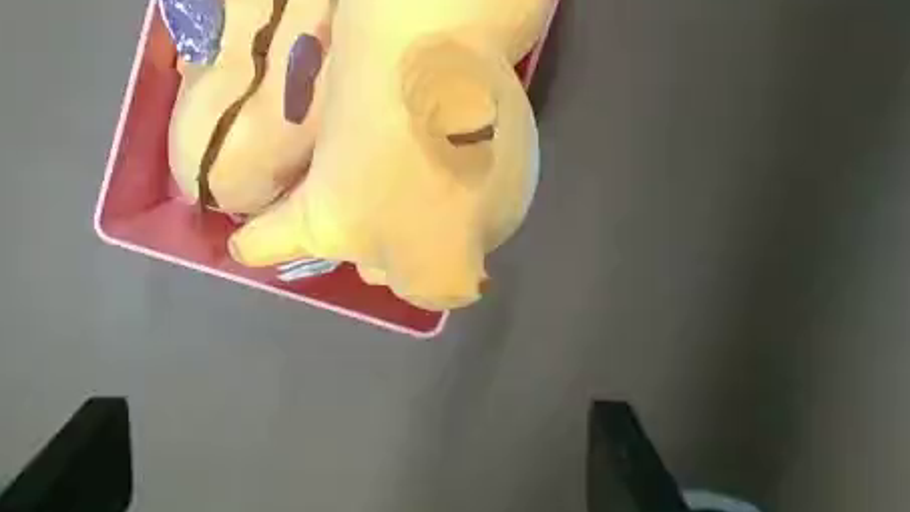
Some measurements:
**Need to align with the yellow plush near 416,183: what's my horizontal and vertical correction?**
Just 0.4 in to the right and 0.3 in up.

**What's the remaining forward stroke to the yellow plush near 416,183?**
Around 9.5 in to go.

